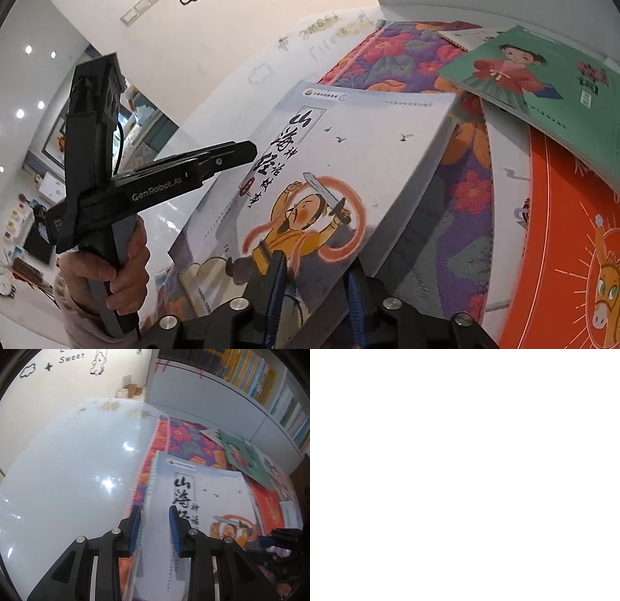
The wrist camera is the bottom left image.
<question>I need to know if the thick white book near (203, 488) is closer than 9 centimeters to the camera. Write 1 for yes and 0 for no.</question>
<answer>0</answer>
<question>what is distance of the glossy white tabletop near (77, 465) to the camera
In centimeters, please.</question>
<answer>Around 16.8 centimeters</answer>
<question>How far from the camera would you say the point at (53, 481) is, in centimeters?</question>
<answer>Around 14.3 centimeters</answer>
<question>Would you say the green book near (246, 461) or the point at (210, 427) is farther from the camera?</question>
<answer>The point at (210, 427)</answer>
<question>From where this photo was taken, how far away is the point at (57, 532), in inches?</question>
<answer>Around 3.9 inches</answer>
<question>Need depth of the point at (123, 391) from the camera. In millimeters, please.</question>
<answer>Around 2014 millimeters</answer>
